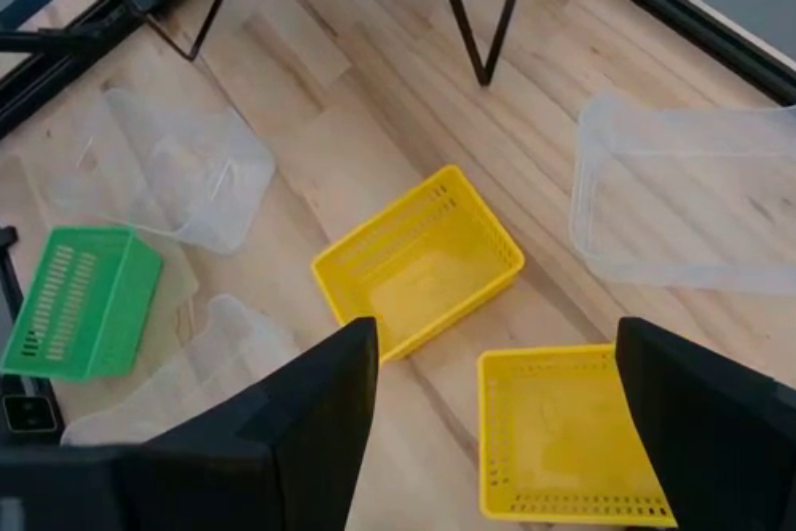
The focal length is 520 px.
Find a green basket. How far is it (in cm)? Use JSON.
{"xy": [78, 329], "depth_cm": 55.7}
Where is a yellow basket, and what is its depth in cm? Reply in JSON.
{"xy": [418, 267], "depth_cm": 48.0}
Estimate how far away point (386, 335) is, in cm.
46.6
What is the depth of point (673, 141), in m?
0.456
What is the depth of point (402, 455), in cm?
42.9
